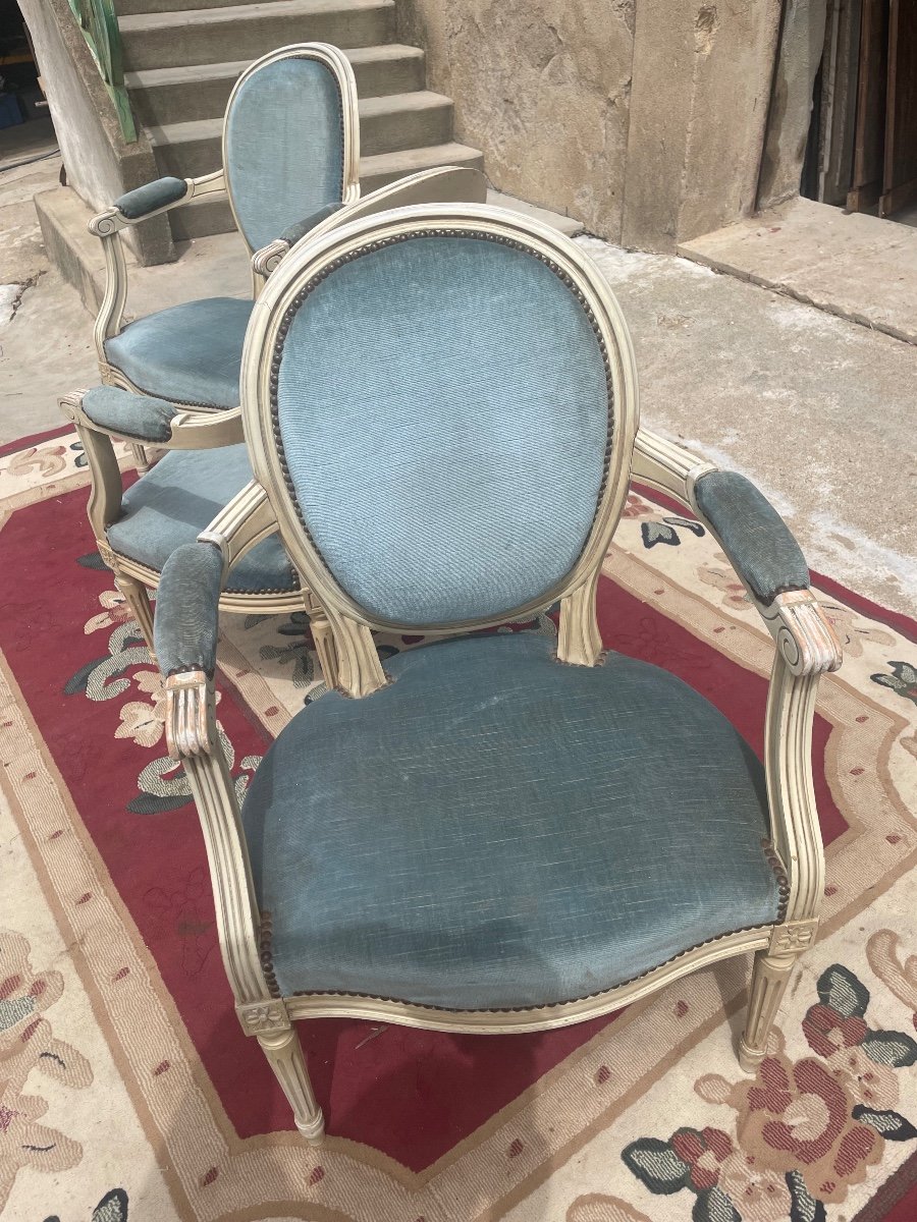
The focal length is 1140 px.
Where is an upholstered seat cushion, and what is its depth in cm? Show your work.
Location: (503, 827)
Edge pixels: (251, 853), (764, 806)
Apparent span = sqrt((764 - 251)^2 + (853 - 806)^2) = 515 px
Actual span: about 55.0 cm
Distance = focal length * actual span / apparent span = 1140 * 55.0 / 515 = 121.7 cm
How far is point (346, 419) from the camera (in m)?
1.327
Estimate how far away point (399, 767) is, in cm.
129.0
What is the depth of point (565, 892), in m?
1.160
